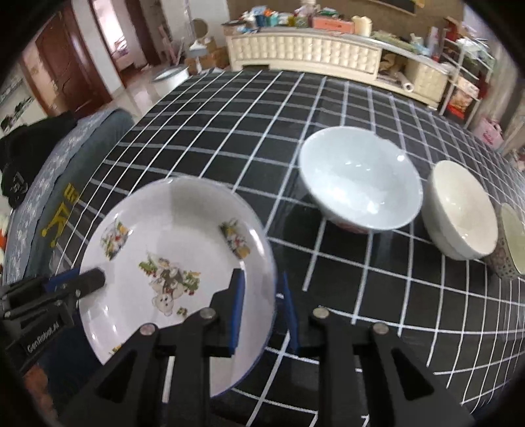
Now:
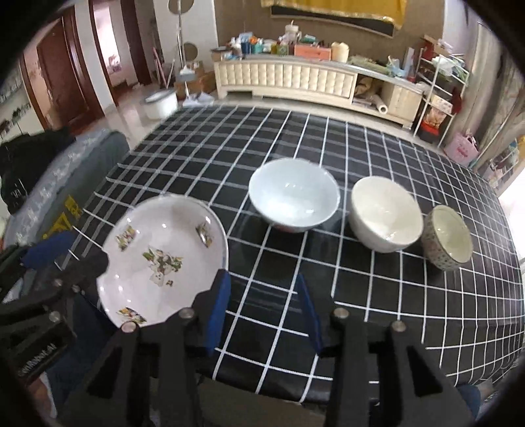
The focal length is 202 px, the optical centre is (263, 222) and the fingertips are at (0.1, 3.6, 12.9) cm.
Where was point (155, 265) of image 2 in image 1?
[158, 283]
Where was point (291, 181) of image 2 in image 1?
[354, 158]
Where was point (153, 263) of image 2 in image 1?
[155, 280]
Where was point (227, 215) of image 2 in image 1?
[261, 204]
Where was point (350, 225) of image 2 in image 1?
[425, 223]
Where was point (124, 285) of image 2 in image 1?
[117, 319]
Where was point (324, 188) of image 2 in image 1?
[398, 172]
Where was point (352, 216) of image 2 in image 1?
[432, 213]
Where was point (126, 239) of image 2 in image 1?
[116, 243]
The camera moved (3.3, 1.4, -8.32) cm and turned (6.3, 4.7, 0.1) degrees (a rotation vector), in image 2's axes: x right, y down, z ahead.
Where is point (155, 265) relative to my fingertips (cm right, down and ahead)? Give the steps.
Same point in image 1: (158, 283)
Lens distortion: large, but it mostly cancels out here
With the camera's turn undone = (158, 283) rotated by (-6.3, -4.7, -0.1) degrees = (131, 312)
Shift in y = 312 - 265 = 47 px
Pixels from centre = 312 - 222 = 90 px
Depth = (focal length · move down - pixels from centre · move ahead) / shift = (202 · 1.4 - 90 · (-8.32)) / 47 = (282.8 - (-748.8)) / 47 = 1031.6 / 47 = 21.9 cm
Right of the camera ≈ -13.3 cm
Down from the camera ≈ 5.3 cm
Offset = (right, down, depth) - fingertips = (-13.3, 5.3, 21.9) - (0.1, 3.6, 12.9) = (-13.4, 1.7, 9.0) cm
Would the fingertips close on that exact spot? no
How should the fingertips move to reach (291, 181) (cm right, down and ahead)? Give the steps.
Same point in image 1: (354, 158)
Lens distortion: too large to triangulate
Depth ≈ 27.2 cm
Right of the camera ≈ 3.9 cm
Down from the camera ≈ -5.7 cm
Offset = (right, down, depth) - fingertips = (3.9, -5.7, 27.2) - (0.1, 3.6, 12.9) = (3.8, -9.3, 14.3) cm
Would the fingertips close on that exact spot? no
